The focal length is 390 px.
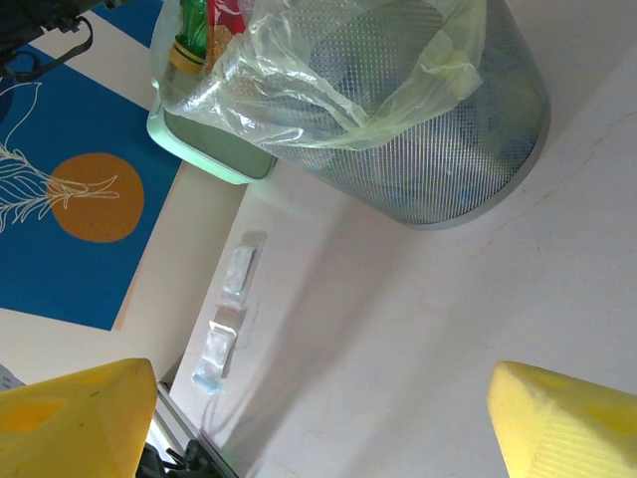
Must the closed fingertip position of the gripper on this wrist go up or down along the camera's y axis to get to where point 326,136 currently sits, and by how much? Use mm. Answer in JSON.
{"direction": "up", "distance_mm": 103}

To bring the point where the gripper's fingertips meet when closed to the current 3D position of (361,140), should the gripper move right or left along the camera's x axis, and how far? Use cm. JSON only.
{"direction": "right", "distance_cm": 3.0}

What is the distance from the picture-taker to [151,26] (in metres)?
0.733

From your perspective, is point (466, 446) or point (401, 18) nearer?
point (401, 18)

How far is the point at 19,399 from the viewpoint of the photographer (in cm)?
7.1

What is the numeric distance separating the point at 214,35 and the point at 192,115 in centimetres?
7.0

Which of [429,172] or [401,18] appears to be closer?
[401,18]

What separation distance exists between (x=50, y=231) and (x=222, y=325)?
331 millimetres

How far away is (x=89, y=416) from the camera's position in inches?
2.71

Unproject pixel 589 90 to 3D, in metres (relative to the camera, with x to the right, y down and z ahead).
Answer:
(0.251, -0.137, 0.355)

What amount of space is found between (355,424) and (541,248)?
9.92 inches

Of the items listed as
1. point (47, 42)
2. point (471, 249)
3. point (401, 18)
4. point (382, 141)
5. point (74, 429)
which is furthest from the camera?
point (47, 42)

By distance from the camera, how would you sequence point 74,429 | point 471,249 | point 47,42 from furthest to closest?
point 47,42
point 471,249
point 74,429

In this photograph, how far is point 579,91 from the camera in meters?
0.362

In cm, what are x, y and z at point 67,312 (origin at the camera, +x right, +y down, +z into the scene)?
(-43.6, 12.8, 67.8)

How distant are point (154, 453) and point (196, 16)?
0.501 meters

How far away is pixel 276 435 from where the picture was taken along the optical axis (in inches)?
19.21

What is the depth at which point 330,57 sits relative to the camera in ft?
0.722

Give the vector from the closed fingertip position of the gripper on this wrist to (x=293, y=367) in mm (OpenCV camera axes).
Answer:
(-32, 135, 417)

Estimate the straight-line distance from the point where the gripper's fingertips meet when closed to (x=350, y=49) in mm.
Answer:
194

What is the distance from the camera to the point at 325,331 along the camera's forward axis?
0.491 m

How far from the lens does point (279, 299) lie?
0.589 m

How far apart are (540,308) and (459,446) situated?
0.439 feet

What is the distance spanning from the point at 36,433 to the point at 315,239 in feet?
1.708

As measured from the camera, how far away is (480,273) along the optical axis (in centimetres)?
36.8

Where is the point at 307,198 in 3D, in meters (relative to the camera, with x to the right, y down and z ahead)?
(-0.015, -0.065, 0.635)

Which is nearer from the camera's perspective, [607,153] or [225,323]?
[607,153]
